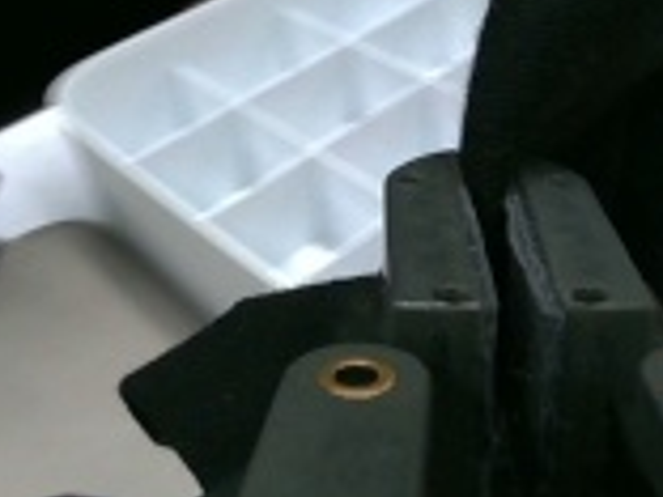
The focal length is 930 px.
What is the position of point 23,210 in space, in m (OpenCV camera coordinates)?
(-0.168, -0.022, 0.522)

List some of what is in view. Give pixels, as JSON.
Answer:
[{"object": "black cloth", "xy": [605, 116]}]

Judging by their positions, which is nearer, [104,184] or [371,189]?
[371,189]

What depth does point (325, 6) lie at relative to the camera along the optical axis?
21.96 inches

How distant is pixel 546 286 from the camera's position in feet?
0.263

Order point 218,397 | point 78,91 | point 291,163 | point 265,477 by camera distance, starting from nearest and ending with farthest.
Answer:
point 265,477
point 218,397
point 291,163
point 78,91

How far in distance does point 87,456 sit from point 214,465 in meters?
0.298

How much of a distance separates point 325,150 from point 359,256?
0.072m

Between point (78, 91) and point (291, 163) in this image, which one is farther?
point (78, 91)

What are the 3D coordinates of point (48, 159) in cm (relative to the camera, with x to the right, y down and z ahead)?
(-16.5, -5.4, 55.6)

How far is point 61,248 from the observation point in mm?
494

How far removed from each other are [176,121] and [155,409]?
0.412m

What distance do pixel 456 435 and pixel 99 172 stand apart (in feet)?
1.271

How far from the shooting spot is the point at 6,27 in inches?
47.90

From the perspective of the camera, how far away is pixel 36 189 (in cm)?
53.4

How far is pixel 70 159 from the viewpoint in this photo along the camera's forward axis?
554 millimetres

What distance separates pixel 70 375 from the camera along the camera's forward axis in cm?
42.9

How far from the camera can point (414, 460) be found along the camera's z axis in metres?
0.061
